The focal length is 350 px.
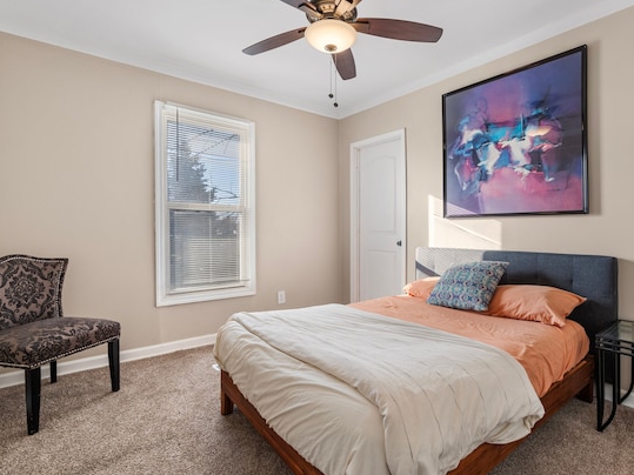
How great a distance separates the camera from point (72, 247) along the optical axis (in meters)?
2.90

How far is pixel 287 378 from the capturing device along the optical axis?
1.48 meters

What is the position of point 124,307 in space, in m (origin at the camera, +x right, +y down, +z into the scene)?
(-1.63, 0.59, 3.11)

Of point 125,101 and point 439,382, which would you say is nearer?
point 439,382

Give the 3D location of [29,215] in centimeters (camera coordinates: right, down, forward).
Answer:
(-211, -16, 275)

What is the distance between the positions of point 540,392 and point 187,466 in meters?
1.71

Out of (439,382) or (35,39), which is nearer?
(439,382)

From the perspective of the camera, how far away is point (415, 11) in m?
2.36

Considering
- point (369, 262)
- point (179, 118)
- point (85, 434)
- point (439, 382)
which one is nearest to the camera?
point (439, 382)

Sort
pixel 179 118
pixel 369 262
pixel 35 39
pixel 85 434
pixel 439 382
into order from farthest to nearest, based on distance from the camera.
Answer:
1. pixel 369 262
2. pixel 179 118
3. pixel 35 39
4. pixel 85 434
5. pixel 439 382

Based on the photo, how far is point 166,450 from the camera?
186cm

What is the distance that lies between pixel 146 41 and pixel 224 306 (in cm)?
241

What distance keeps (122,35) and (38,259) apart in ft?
5.84

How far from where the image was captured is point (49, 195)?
2.81m

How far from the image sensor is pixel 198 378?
9.06 ft

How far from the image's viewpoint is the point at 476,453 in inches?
53.1

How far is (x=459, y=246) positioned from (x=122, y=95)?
320 cm

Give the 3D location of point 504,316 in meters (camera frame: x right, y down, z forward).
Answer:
(1.24, 0.52, 2.27)

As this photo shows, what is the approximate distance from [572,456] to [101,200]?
11.7 ft

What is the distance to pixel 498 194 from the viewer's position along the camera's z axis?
9.28 feet

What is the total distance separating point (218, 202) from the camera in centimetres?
361

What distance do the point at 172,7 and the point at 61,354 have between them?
2.31 meters

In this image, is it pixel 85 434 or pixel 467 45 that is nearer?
pixel 85 434
